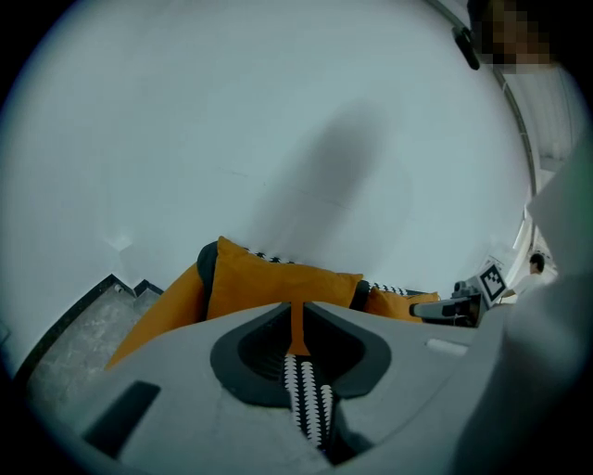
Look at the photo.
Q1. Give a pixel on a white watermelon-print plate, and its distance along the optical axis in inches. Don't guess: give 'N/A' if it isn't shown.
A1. N/A

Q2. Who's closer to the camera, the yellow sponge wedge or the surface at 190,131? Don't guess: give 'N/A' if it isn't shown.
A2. N/A

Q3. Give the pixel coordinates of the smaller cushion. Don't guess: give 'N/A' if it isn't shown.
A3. 394,301

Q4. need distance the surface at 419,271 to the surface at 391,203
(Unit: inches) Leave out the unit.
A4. 19.8

